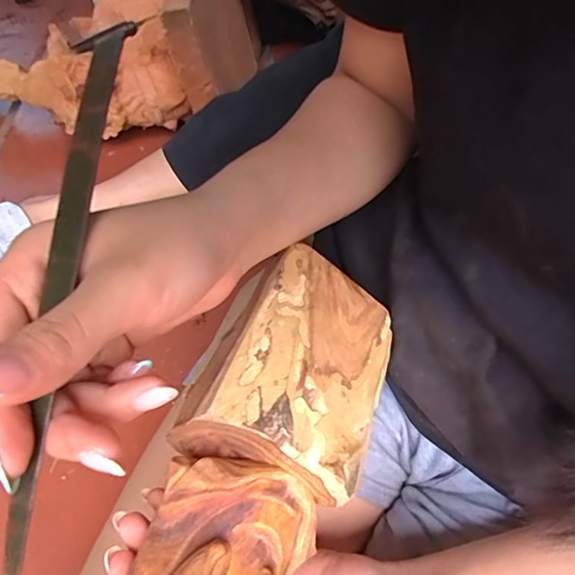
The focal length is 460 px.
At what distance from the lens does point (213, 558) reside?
185 mm

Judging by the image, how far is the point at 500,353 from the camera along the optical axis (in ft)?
0.814

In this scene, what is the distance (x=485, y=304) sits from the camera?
0.245m

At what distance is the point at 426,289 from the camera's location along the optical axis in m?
0.279

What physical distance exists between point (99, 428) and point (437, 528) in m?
0.210

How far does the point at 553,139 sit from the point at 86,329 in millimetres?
190

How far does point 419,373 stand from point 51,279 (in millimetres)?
201

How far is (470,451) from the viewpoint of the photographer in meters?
0.254

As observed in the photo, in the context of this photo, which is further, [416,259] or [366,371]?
[416,259]

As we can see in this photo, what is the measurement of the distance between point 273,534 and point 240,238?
0.130 m

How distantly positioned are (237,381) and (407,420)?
139 mm

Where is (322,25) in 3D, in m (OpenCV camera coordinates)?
(0.059, -0.448, 0.780)

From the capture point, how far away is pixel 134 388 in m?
0.169

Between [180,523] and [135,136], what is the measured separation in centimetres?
68.9

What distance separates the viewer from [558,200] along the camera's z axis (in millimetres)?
190

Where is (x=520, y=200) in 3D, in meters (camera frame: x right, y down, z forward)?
(0.102, -0.038, 0.202)

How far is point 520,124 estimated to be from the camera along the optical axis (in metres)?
0.192

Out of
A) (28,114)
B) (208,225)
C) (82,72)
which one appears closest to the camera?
(208,225)

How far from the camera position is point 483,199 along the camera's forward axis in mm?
222

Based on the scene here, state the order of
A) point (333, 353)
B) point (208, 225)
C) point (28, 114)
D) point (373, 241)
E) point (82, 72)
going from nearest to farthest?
point (208, 225) → point (333, 353) → point (373, 241) → point (82, 72) → point (28, 114)

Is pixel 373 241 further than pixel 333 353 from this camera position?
Yes

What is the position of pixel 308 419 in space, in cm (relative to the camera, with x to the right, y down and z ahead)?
(1.0, 6.0, 21.3)

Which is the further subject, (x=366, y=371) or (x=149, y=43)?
(x=149, y=43)
